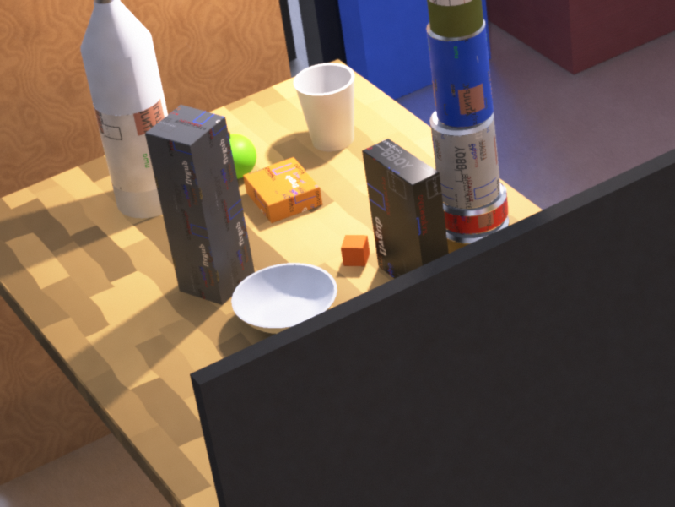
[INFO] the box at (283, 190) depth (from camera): 241 cm
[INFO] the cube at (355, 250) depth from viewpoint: 229 cm
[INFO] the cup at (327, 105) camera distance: 247 cm
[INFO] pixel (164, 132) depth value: 217 cm
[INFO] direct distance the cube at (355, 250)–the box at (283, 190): 17 cm
